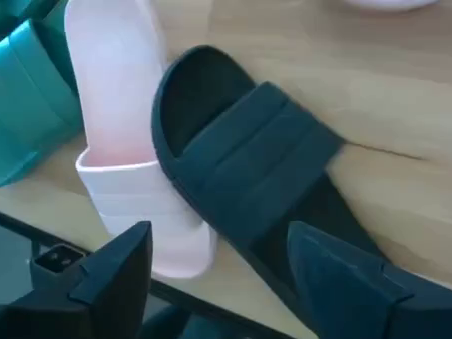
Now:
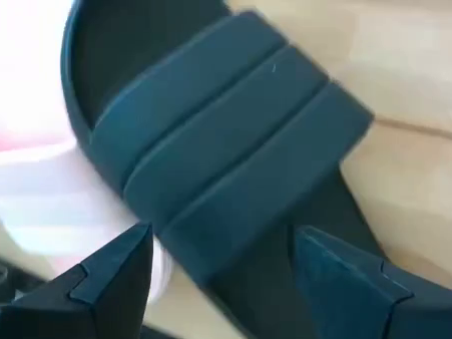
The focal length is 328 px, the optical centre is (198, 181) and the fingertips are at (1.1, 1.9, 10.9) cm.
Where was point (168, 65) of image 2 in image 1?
[223, 119]
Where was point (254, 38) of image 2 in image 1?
[270, 99]
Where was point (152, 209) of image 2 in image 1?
[214, 207]
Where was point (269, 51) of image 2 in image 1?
[279, 107]
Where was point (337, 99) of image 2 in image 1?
[322, 134]
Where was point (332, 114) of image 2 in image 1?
[317, 143]
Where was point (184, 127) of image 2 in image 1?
[232, 157]
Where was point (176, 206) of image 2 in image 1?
[228, 205]
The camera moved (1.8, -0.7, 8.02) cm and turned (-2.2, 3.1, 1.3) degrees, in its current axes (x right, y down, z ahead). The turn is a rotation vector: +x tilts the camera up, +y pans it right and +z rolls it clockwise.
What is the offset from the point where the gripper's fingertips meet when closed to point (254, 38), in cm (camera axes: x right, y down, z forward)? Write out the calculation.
In image 1: (270, 99)
Lens distortion: small
With the camera's turn undone = (270, 99) rotated by (2.2, -3.1, -1.3) degrees = (250, 85)
Shift in y = 85 - 38 = 47 px
Pixels from centre = 85 - 181 = -96 px
Depth = (focal length * move down - pixels from centre * move ahead) / shift = (328 * (-0.7) - (-96) * 8.02) / 47 = (-229.6 - (-769.92)) / 47 = 540.32 / 47 = 11.5 cm
Right of the camera = (x - centre x) * depth / focal length = (254 - 198) * 11.5 / 328 = 2.0 cm
Down from the camera = (y - centre y) * depth / focal length = (38 - 181) * 11.5 / 328 = -5.0 cm
Offset = (right, down, depth) - fingertips = (2.0, -5.0, 11.5) - (1.1, 1.9, 10.9) = (0.9, -6.9, 0.6) cm
Between the fingers? no
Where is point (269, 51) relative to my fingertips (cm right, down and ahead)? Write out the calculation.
In image 1: (279, 107)
Lens distortion: small
With the camera's turn undone = (279, 107) rotated by (2.2, -3.1, -1.3) degrees = (259, 93)
Shift in y = 93 - 51 = 42 px
Pixels from centre = 93 - 181 = -88 px
Depth = (focal length * move down - pixels from centre * move ahead) / shift = (328 * (-0.7) - (-88) * 8.02) / 42 = (-229.6 - (-705.76)) / 42 = 476.16 / 42 = 11.3 cm
Right of the camera = (x - centre x) * depth / focal length = (269 - 198) * 11.3 / 328 = 2.4 cm
Down from the camera = (y - centre y) * depth / focal length = (51 - 181) * 11.3 / 328 = -4.5 cm
Offset = (right, down, depth) - fingertips = (2.4, -4.5, 11.3) - (1.1, 1.9, 10.9) = (1.3, -6.4, 0.4) cm
Between the fingers? no
